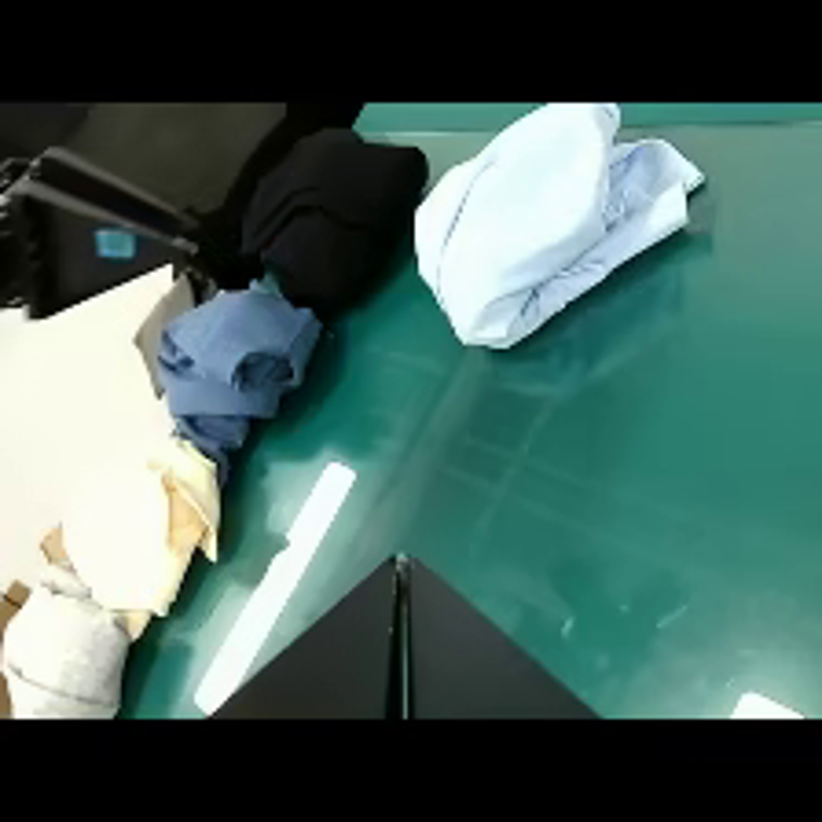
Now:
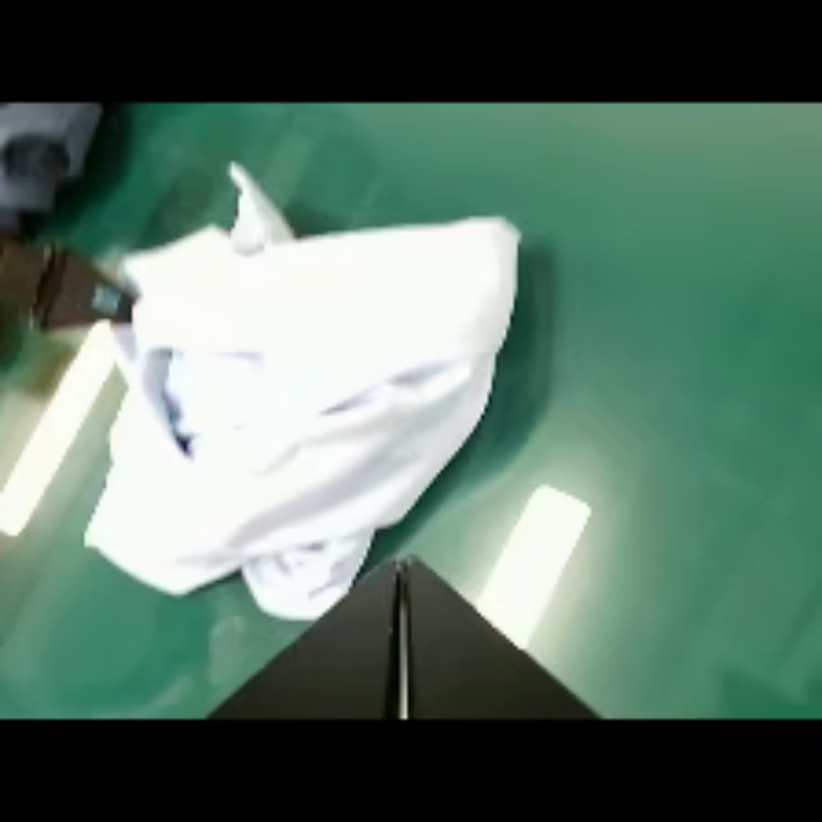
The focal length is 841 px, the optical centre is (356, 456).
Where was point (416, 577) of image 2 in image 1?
on the gripper
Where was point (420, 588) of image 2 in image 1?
on the gripper
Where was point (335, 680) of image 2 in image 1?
on the gripper
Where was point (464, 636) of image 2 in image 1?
on the gripper
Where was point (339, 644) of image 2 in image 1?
on the gripper
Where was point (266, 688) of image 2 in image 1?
on the gripper
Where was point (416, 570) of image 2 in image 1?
on the gripper
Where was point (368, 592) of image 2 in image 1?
on the gripper
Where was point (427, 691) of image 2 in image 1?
on the gripper
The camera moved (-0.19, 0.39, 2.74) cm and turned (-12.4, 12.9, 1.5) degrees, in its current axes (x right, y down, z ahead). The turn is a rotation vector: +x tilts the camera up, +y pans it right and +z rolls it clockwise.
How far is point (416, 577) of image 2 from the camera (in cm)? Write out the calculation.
In image 1: it moves with the camera, so can't triangulate
Depth by eye ~ 15.4 cm
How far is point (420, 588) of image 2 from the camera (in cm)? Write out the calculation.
In image 1: it moves with the camera, so can't triangulate
Depth by eye ~ 14.8 cm
